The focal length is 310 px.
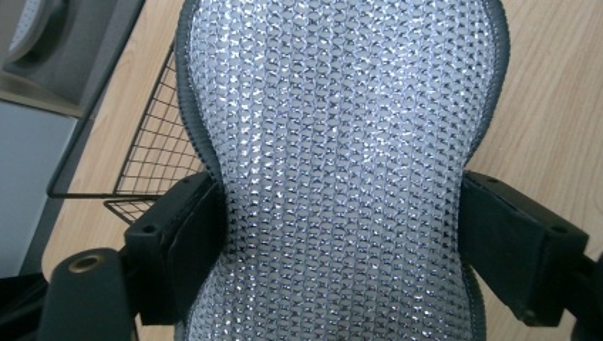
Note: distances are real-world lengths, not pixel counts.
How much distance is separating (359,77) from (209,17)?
40mm

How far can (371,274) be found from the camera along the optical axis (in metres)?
0.081

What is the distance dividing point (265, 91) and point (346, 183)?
0.031m

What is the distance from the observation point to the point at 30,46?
1442mm

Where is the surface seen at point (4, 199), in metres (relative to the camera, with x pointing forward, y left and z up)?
(1.166, 1.129, -0.110)

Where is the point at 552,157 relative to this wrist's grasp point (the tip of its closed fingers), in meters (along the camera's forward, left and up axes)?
(0.088, -0.155, 0.017)

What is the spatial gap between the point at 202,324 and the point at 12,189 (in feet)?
5.041

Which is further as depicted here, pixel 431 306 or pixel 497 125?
pixel 497 125

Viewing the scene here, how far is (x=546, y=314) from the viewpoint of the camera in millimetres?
63

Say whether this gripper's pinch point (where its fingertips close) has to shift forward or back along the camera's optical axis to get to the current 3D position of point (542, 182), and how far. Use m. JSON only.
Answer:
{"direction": "forward", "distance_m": 0.088}

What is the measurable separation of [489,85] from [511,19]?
0.187m

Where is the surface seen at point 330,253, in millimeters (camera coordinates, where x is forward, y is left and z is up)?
(80, -7, -22)

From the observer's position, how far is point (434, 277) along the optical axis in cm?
8.2

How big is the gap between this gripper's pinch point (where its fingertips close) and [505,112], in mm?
172

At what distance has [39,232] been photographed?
129.1 cm

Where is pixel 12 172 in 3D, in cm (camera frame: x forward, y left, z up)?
(115.3, 109.0, -0.7)

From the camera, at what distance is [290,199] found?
0.260 ft

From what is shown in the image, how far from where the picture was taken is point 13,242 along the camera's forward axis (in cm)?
124.4

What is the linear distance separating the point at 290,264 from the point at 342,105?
43 mm

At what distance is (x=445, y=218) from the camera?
81 millimetres

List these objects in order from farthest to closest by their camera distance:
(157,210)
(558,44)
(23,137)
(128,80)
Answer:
1. (23,137)
2. (128,80)
3. (558,44)
4. (157,210)

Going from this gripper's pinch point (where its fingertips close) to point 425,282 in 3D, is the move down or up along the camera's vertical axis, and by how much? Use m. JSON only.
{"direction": "down", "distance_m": 0.022}

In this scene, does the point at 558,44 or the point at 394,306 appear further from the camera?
the point at 558,44

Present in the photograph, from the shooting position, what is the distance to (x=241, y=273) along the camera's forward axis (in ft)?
0.268

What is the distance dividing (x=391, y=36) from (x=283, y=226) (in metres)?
0.055

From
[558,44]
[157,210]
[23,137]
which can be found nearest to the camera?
[157,210]
